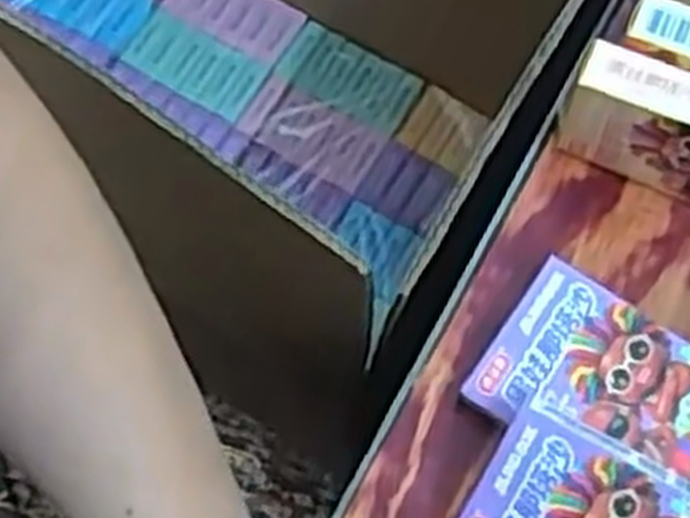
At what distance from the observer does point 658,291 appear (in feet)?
1.562

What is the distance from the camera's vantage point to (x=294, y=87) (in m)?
1.101

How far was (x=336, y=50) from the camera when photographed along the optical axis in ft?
3.620

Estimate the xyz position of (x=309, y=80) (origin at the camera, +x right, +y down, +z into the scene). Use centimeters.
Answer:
(-3.4, -17.0, 110.2)

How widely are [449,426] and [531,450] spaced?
0.060 meters

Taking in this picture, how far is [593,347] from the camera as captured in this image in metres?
0.442

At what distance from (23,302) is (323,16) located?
780mm

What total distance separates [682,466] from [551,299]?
80 millimetres

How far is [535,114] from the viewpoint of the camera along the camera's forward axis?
0.507 meters

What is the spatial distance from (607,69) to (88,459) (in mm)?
240

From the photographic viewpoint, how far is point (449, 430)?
1.531 ft

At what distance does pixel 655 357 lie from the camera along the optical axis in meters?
0.441

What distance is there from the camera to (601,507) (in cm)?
40.7

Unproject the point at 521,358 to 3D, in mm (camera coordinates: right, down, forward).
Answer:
(69, 39, 444)

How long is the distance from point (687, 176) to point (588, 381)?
9.5 centimetres

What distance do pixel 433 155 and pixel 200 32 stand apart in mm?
259

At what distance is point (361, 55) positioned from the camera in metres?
1.096

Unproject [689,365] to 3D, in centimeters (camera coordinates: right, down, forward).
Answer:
(13.3, 4.1, 44.0)
